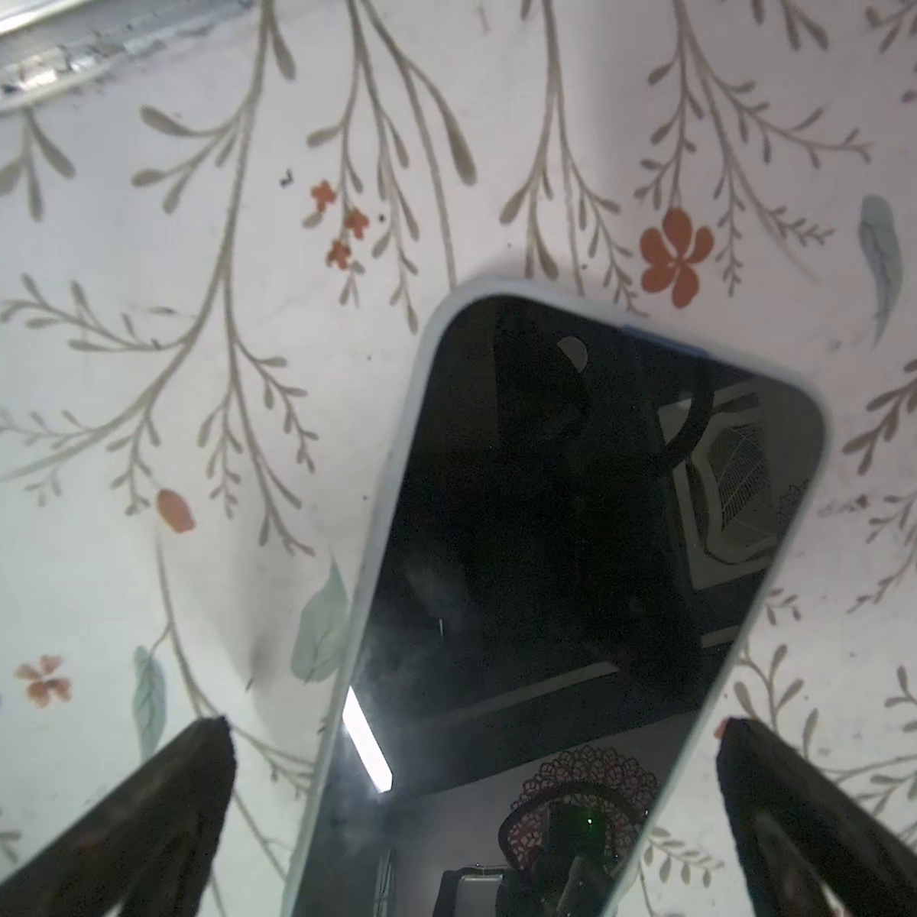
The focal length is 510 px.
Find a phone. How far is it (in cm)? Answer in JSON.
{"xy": [604, 466], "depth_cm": 9.9}
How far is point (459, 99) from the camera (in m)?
0.081
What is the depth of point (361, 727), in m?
0.112
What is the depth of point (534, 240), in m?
0.088
